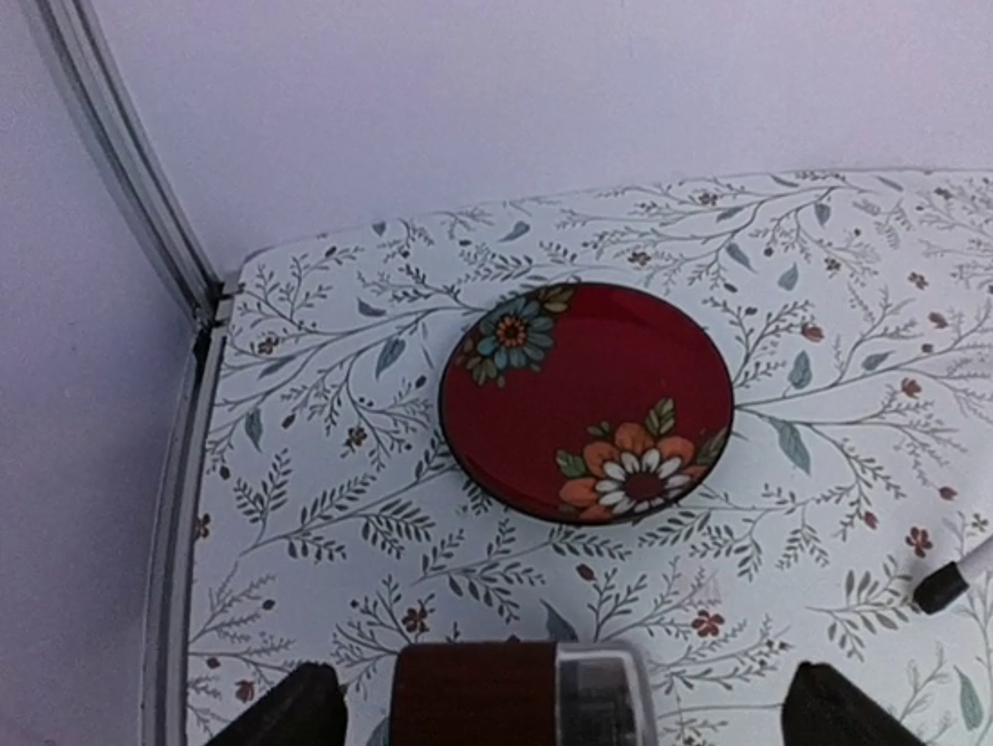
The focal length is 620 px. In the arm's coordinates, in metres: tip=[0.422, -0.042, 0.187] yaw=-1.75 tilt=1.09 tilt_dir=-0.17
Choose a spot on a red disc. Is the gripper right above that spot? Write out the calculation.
Red disc: at (585, 401)
Going straight down, the gripper lands at: (564, 701)
Gap right in the image ≈ 0.009 m
Gap up in the image ≈ 0.185 m
Image right, in the arm's axes = (cos(yaw), sin(yaw)) = (cos(-1.75), sin(-1.75)) = (-0.178, -0.984)
Image up, in the arm's axes = (-sin(yaw), cos(yaw)) = (0.984, -0.178)
Move = gap right × image right + gap up × image up = 0.009 × (-0.178, -0.984) + 0.185 × (0.984, -0.178) = (0.180, -0.042) m
Goal = tip + move = (0.422, -0.042) + (0.180, -0.042) = (0.602, -0.084) m
Distance to move = √(0.180² + (-0.042)²) = 0.185 m
Lined up (within 0.02 m)? 0.185 ≥ 0.02, so no
